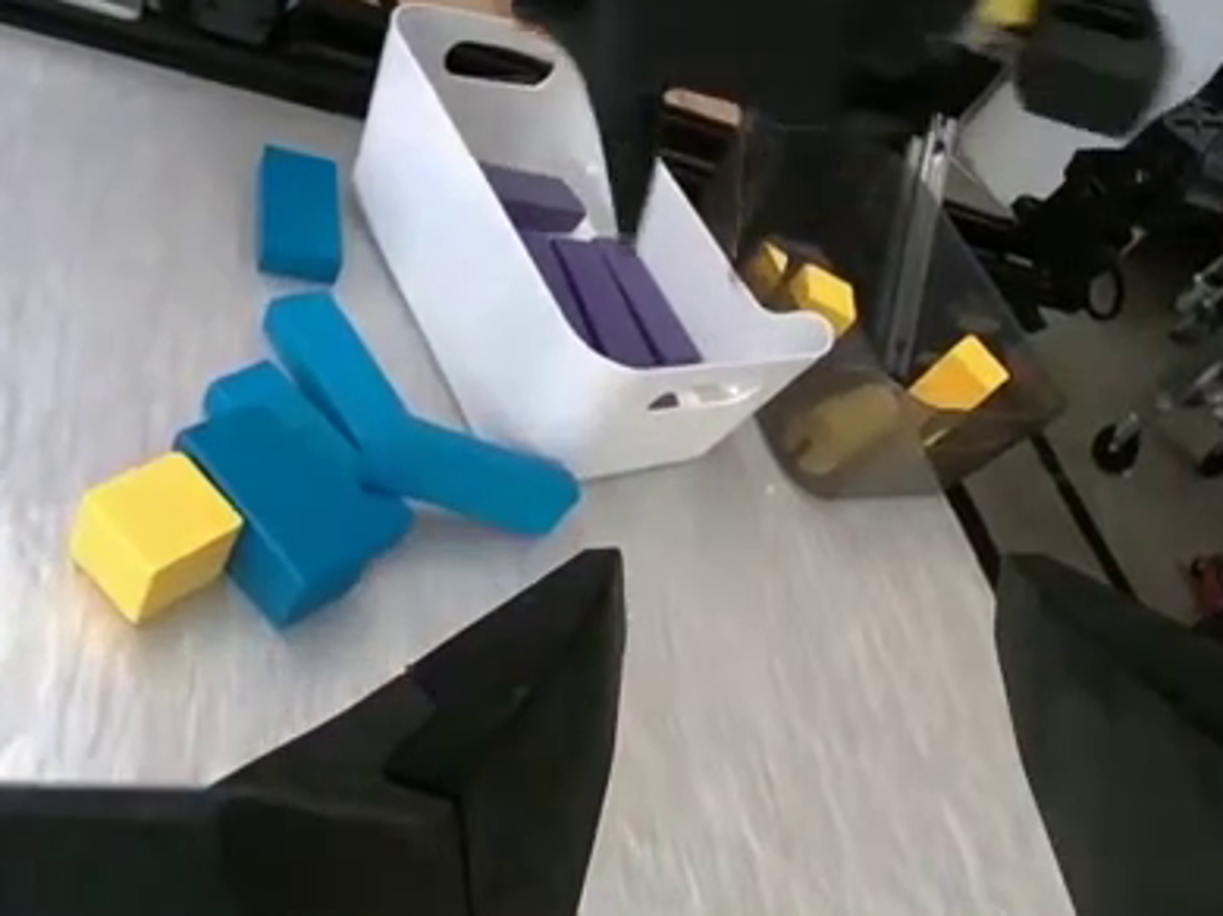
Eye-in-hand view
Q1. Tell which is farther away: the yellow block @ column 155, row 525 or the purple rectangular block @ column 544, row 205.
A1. Of the yellow block @ column 155, row 525 and the purple rectangular block @ column 544, row 205, the camera is farther from the purple rectangular block.

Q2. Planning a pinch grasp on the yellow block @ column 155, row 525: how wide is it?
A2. The span of the yellow block @ column 155, row 525 from edge to edge is 3.9 centimetres.

